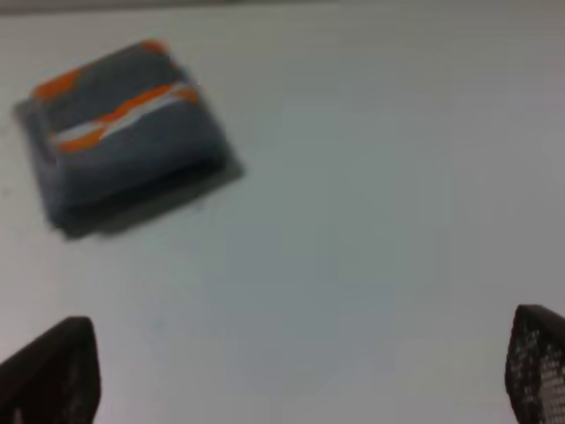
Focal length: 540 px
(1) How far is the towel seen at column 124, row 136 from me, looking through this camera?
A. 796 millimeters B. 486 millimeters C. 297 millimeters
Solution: B
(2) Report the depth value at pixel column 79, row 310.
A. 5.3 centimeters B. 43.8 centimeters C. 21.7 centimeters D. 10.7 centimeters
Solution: B
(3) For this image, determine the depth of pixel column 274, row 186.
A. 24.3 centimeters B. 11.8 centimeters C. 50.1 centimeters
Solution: C
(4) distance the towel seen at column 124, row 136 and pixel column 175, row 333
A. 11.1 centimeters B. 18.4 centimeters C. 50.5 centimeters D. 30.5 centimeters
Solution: B
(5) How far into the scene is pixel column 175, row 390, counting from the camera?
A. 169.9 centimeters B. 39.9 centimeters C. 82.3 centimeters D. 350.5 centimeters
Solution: B
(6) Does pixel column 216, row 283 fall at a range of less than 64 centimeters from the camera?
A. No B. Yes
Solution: B
